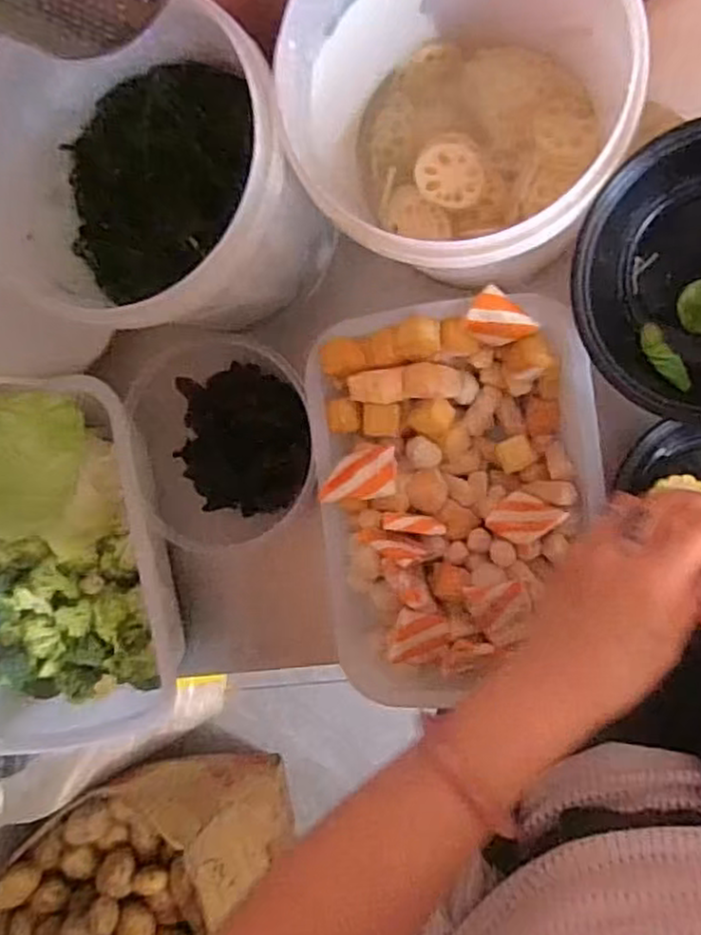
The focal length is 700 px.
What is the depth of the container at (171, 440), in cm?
58.5
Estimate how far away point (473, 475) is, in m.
0.495
